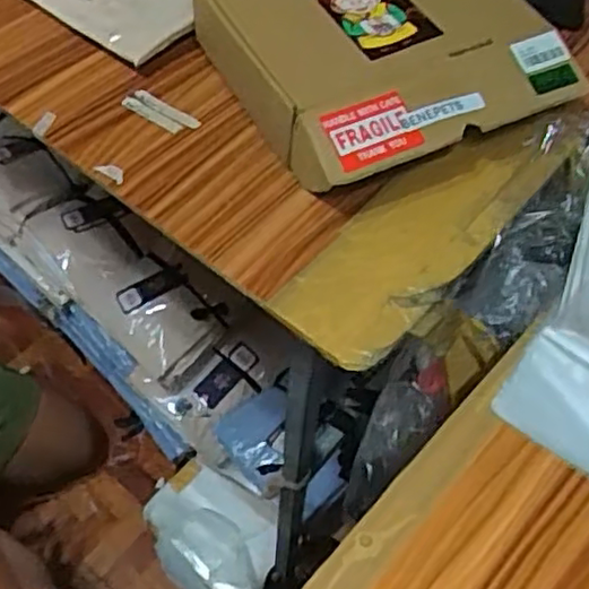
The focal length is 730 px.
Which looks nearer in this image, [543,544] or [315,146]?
[543,544]

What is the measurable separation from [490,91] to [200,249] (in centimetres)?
28.4

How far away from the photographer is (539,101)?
639mm

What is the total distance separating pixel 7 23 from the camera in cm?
76.4

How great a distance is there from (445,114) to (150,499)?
0.954 metres

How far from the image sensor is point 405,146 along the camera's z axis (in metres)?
0.594

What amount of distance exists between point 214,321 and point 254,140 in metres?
0.590

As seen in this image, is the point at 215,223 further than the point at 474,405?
Yes

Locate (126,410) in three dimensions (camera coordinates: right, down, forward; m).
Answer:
(-0.336, 0.232, 1.453)

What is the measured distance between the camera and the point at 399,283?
1.872 feet

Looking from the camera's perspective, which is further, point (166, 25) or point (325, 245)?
point (166, 25)

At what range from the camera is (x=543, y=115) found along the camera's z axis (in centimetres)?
64.3

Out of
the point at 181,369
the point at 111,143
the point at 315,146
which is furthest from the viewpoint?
the point at 181,369

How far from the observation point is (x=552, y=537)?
1.524 feet

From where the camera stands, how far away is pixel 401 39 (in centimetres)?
64.4

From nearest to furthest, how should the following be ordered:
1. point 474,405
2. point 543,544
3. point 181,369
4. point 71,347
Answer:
point 543,544 < point 474,405 < point 181,369 < point 71,347

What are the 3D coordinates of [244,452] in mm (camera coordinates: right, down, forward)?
(-80, 252, 1179)

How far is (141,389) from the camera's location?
4.156 ft

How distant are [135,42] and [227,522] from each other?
86.3 centimetres

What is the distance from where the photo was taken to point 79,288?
1.288 metres

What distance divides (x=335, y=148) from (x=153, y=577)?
0.962 m

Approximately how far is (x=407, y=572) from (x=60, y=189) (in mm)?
1095

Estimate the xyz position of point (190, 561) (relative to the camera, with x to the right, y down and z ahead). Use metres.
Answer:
(-0.178, 0.453, 1.260)
